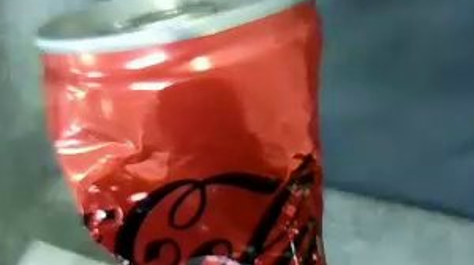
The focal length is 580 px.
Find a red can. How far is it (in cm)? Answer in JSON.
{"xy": [182, 85], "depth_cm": 9.7}
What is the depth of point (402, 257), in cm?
29.2
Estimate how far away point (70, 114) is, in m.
0.104
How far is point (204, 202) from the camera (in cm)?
10.3
